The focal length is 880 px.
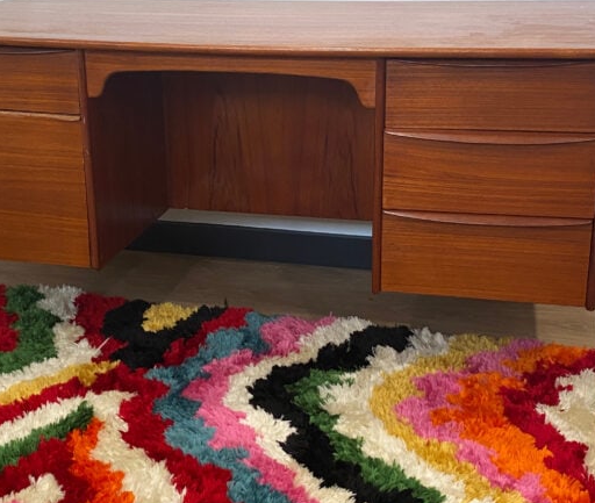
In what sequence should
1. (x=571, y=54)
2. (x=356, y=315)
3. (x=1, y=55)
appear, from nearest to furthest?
(x=571, y=54) < (x=1, y=55) < (x=356, y=315)

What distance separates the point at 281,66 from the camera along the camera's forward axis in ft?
4.90

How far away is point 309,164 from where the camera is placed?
2075 mm

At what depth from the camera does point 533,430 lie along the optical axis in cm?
155

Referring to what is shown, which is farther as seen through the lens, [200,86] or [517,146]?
[200,86]

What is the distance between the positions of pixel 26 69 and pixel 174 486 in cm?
81

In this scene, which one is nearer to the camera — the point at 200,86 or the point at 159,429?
the point at 159,429

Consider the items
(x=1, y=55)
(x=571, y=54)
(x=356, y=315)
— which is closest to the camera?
(x=571, y=54)

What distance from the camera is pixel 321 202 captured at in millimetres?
2102

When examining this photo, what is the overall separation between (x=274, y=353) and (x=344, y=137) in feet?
1.78

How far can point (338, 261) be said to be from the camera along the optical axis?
2.29m

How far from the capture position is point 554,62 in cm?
141

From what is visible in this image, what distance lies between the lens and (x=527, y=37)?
4.84 ft

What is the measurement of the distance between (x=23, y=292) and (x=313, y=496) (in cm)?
100

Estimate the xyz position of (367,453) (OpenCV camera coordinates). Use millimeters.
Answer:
(117, 336, 1491)

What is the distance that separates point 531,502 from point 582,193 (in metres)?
0.51

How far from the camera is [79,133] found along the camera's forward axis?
1.65m

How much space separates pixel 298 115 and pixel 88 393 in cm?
80

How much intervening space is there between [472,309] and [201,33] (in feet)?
2.98

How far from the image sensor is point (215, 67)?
59.5 inches

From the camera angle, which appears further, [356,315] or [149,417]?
[356,315]

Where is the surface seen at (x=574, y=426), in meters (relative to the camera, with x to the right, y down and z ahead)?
(0.48, 0.30, 1.57)

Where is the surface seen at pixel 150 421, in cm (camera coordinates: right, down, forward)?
(-26, 30, 158)
